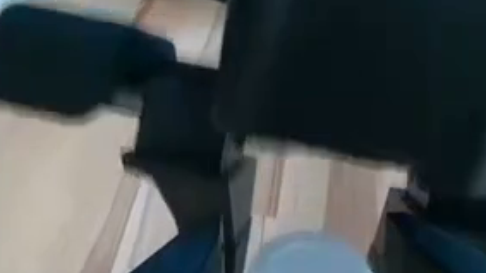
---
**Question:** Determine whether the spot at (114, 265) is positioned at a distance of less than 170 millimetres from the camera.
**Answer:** No.

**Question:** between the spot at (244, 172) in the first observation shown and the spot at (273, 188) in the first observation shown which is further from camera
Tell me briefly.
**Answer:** The spot at (273, 188) in the first observation shown is further away.

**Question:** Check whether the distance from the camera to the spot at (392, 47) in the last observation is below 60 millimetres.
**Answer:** No.

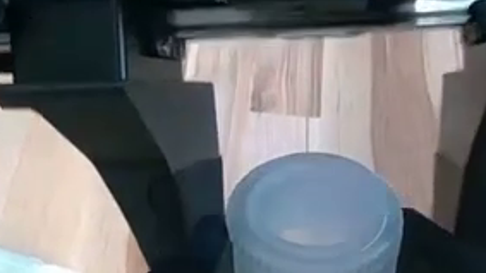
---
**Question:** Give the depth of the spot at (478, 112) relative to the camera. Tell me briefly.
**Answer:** Close to 112 millimetres.

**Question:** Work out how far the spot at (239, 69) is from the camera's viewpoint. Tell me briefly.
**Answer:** Estimated at 367 millimetres.

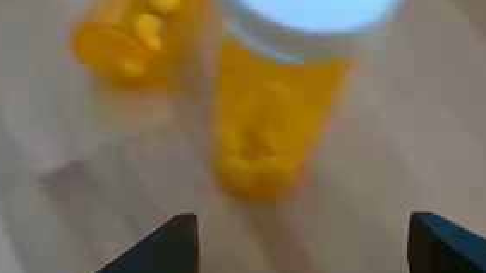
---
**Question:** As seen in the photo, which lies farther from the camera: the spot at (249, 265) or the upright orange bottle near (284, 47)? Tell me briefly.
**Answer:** The spot at (249, 265) is more distant.

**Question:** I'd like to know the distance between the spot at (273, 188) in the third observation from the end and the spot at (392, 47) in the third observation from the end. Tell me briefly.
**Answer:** Around 297 millimetres.

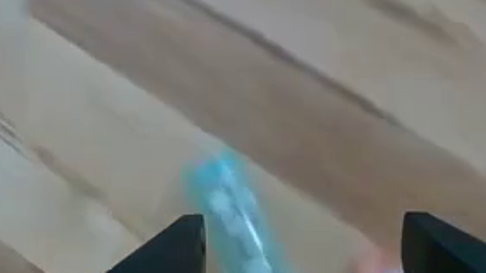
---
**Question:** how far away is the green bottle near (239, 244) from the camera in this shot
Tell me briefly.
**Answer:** Around 220 millimetres.

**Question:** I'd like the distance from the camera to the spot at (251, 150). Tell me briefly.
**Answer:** 221 millimetres, roughly.

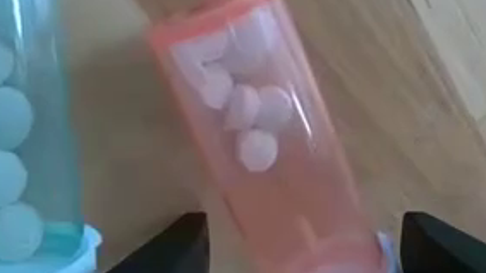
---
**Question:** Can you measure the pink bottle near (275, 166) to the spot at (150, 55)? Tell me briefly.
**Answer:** Around 29 millimetres, point to point.

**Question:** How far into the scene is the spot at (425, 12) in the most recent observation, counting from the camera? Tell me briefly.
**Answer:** About 112 millimetres from the camera.

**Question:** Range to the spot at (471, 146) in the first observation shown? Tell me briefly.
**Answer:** That's 81 millimetres.

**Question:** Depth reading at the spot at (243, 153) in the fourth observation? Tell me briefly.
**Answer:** I'd say 221 millimetres.

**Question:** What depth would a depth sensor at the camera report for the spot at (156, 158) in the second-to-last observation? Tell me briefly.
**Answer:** Close to 228 millimetres.

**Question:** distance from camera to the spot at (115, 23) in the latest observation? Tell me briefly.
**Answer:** Depth: 94 millimetres.

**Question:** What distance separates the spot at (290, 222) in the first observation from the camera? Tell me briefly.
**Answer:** The spot at (290, 222) in the first observation sits about 360 millimetres away.

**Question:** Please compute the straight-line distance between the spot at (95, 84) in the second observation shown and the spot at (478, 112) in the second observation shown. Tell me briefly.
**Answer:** The distance is about 75 millimetres.

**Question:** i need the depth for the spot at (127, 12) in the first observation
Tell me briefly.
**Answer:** It's about 428 millimetres away.

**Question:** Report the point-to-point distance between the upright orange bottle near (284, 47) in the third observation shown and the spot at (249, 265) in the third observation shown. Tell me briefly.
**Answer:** About 58 millimetres apart.

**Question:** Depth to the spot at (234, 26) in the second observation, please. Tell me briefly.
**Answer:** Maybe 115 millimetres.

